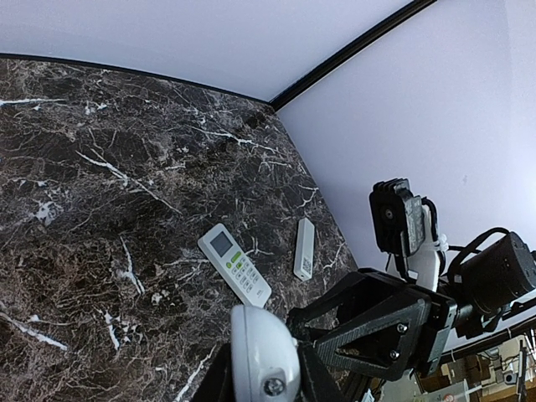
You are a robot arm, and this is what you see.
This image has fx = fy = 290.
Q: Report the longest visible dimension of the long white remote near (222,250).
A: Around 13.8 cm.
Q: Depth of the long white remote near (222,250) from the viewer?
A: Around 40.4 cm.
